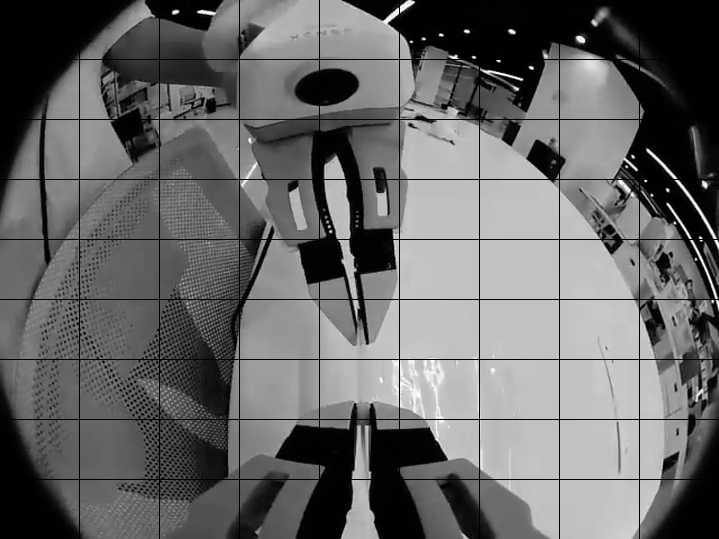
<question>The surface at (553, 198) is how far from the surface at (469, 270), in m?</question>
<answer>0.805 meters</answer>
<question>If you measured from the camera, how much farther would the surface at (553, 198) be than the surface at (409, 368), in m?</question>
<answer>0.461 meters</answer>
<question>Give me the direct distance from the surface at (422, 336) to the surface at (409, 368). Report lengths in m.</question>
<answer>0.039 meters</answer>
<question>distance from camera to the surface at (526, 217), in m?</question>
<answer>0.461 meters</answer>
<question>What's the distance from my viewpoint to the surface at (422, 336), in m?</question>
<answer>0.233 meters</answer>
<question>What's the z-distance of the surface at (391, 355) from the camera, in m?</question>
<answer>0.216 meters</answer>
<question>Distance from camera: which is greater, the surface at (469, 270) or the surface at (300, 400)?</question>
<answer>The surface at (469, 270)</answer>
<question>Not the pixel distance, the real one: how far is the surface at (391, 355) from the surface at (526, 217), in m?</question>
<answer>0.510 meters</answer>
